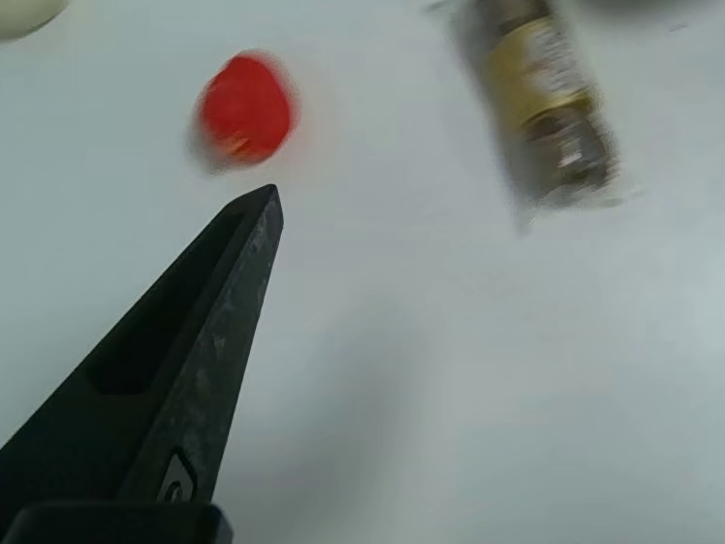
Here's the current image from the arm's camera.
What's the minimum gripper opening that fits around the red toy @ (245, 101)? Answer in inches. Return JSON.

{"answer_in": 1.7}

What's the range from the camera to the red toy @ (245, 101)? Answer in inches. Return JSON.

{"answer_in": 11.4}

